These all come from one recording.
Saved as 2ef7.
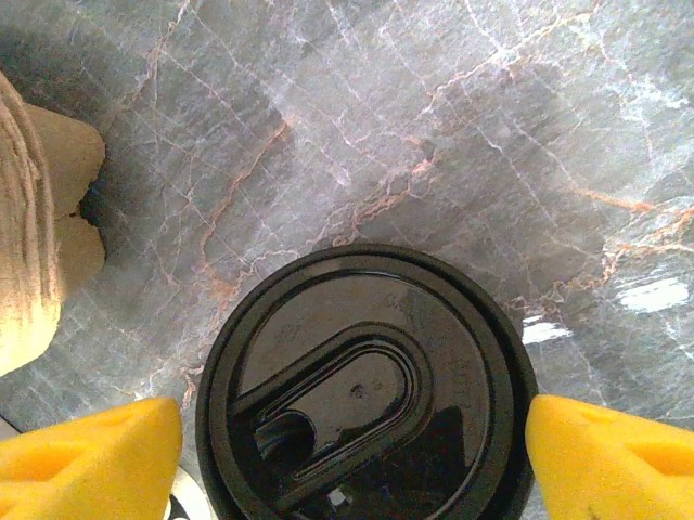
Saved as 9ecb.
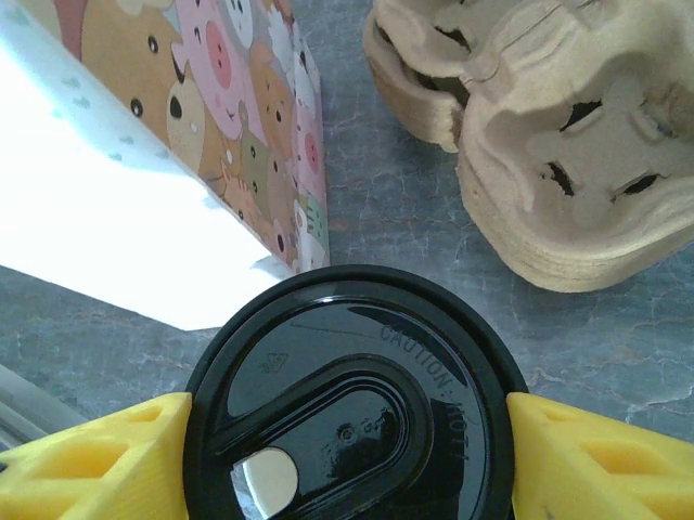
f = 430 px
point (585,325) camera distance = 23.9 centimetres
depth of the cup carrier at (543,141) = 21.9 centimetres
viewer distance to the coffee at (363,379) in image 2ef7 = 10.3 centimetres
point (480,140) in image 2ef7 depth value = 11.6 centimetres
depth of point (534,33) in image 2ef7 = 10.5 centimetres
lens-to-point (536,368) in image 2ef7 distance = 13.1 centimetres
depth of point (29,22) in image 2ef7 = 14.9 centimetres
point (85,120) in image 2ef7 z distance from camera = 15.5 centimetres
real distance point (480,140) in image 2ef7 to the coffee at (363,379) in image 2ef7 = 7.1 centimetres
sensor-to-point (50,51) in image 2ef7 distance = 15.0 centimetres
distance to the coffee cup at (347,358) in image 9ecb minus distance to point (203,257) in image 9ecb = -8.6 centimetres
